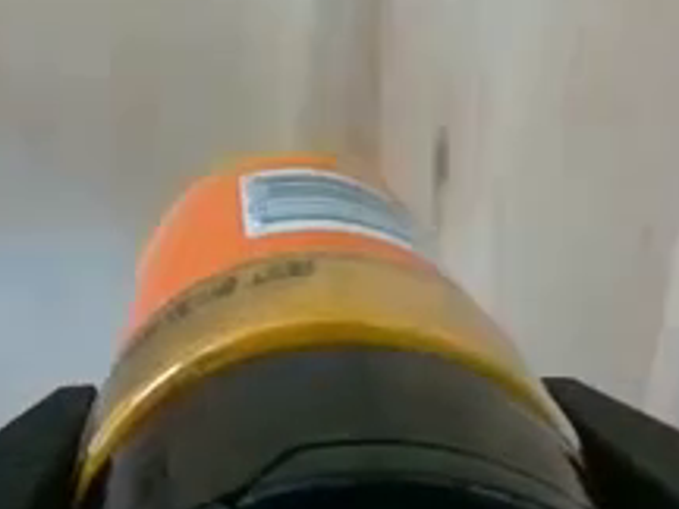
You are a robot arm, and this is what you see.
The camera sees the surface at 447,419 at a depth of seven centimetres.
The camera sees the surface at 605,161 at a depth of twenty-three centimetres.
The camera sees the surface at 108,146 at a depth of twenty-one centimetres.
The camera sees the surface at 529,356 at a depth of twenty-three centimetres.
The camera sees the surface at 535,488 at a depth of seven centimetres.
